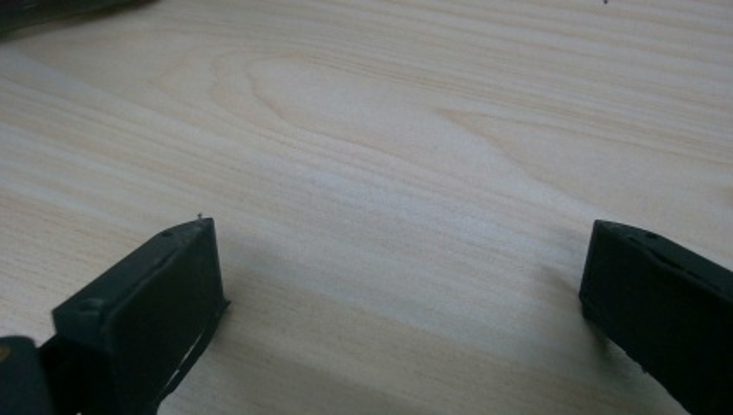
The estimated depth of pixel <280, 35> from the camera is 14 centimeters.
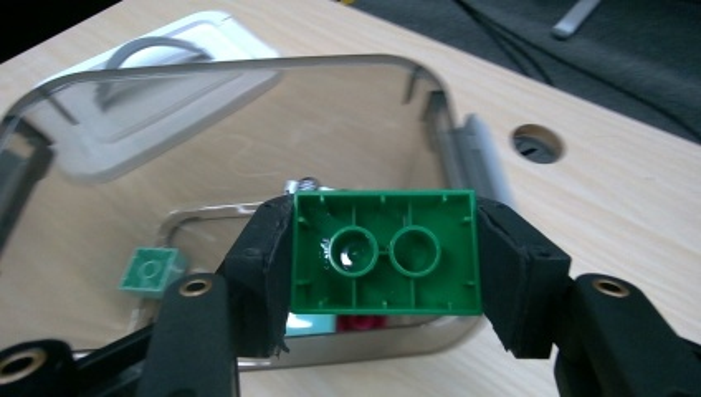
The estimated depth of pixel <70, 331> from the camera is 26 centimeters.
